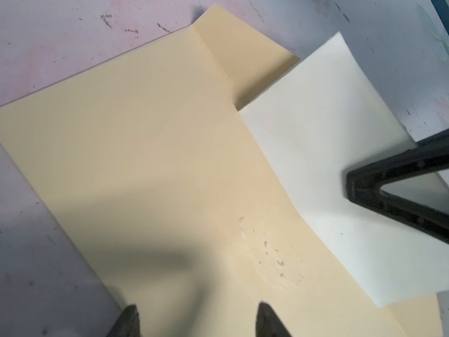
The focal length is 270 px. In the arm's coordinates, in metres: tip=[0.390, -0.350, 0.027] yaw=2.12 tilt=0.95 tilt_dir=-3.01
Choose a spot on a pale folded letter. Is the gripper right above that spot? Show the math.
Pale folded letter: pixel (324, 152)
Going straight down, the gripper lands at: (172, 312)
Gap right in the picture ≈ 0.074 m
Gap up in the picture ≈ 0.067 m
Picture right, in the arm's axes = (cos(yaw), sin(yaw)) = (cos(2.12), sin(2.12)) = (-0.522, 0.853)
Picture up, in the arm's axes = (-sin(yaw), cos(yaw)) = (-0.853, -0.522)
Move = gap right × picture right + gap up × picture up = 0.074 × (-0.522, 0.853) + 0.067 × (-0.853, -0.522) = (-0.096, 0.028) m
New position = tip + move = (0.390, -0.350) + (-0.096, 0.028) = (0.294, -0.322) m
Distance to move = √((-0.096)² + 0.028²) = 0.100 m
Lined up (within 0.02 m)? 0.100 ≥ 0.02, so no
